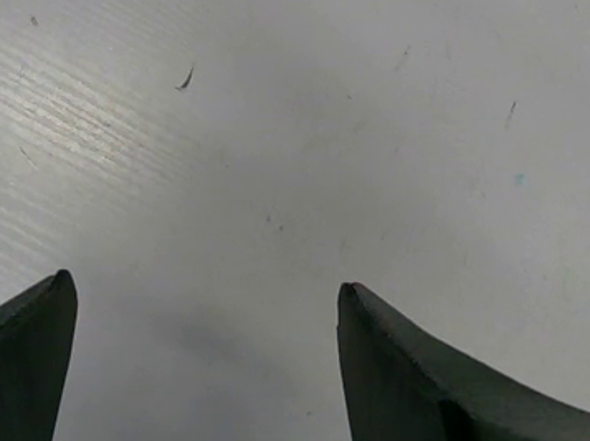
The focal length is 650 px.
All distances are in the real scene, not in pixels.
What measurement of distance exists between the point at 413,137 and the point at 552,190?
83 millimetres

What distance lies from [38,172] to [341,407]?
0.575 feet

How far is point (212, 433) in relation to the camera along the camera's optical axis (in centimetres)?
29.0

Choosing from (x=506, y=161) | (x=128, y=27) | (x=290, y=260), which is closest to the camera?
(x=128, y=27)

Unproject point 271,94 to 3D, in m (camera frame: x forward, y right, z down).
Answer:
(0.297, -0.011, -0.058)

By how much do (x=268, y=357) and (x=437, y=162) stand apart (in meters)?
0.125

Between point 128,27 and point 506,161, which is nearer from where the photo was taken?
point 128,27

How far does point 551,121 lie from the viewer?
34.5 centimetres

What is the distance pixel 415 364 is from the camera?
97 millimetres

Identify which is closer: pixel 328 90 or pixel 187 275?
pixel 187 275

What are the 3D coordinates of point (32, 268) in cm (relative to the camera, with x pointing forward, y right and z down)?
(26.5, -11.2, 2.0)

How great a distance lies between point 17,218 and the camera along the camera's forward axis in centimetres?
26.3

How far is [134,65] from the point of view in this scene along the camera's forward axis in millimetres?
278

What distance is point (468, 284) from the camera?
1.083ft

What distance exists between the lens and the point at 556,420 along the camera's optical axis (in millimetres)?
77

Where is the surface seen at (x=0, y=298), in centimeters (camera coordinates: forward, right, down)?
(26.1, -12.4, 3.3)

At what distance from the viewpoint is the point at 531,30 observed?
34.1 centimetres

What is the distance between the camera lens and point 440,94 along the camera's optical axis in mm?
324

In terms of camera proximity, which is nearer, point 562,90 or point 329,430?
point 329,430

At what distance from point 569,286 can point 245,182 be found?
18.0cm

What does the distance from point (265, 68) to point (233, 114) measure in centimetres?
2.6

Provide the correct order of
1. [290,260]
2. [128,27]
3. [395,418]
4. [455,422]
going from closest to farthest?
[455,422] → [395,418] → [128,27] → [290,260]

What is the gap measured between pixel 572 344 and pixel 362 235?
0.430 ft
